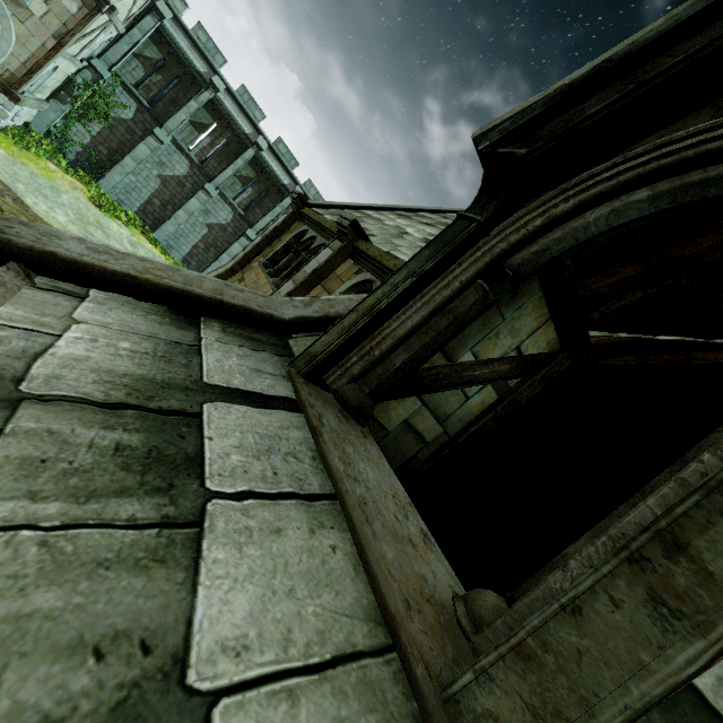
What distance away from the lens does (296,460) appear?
199cm

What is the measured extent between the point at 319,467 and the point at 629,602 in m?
1.40

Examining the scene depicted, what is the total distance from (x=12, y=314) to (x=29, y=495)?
1.41m

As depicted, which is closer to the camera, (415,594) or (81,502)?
(81,502)

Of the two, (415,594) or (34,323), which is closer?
(415,594)

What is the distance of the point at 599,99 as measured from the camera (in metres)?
2.45

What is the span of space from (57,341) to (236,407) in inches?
41.4

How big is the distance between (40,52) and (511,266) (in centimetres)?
2332

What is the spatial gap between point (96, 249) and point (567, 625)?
3.69 m

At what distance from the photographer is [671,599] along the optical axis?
41.0 inches

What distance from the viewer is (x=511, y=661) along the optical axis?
115 centimetres

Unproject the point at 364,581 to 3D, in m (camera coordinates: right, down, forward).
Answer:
(0.01, 0.91, 1.50)

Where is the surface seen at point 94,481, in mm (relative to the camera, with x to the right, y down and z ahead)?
(-1028, 463, 1391)

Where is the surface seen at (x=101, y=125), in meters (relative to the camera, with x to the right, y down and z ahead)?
(-14.68, -13.28, 20.38)

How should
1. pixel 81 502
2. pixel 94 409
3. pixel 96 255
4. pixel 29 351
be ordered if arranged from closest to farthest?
pixel 81 502
pixel 94 409
pixel 29 351
pixel 96 255

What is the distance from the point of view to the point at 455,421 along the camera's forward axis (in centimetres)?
394

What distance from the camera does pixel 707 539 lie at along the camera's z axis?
1.07 metres

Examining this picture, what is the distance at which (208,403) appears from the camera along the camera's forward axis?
6.93 ft

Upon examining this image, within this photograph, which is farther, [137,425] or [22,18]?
[22,18]

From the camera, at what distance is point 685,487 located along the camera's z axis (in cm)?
133

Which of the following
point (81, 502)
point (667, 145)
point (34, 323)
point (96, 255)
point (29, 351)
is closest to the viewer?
point (81, 502)

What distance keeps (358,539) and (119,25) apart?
2673 centimetres

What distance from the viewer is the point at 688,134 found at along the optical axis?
231cm
